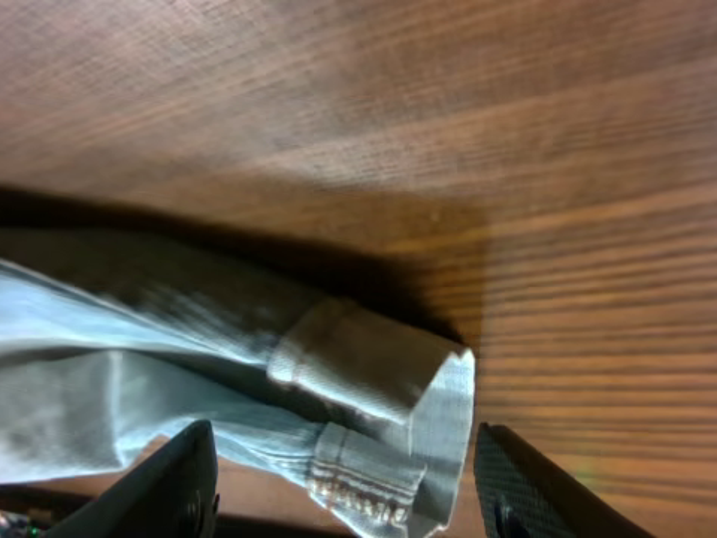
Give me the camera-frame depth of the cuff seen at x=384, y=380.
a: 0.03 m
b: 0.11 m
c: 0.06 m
b

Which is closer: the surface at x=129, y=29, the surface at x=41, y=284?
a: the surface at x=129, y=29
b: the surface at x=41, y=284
a

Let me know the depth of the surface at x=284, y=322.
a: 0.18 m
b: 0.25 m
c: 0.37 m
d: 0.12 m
d

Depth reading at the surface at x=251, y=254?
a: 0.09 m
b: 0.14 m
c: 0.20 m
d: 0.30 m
b

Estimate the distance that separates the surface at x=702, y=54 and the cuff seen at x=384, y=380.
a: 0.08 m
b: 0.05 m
a

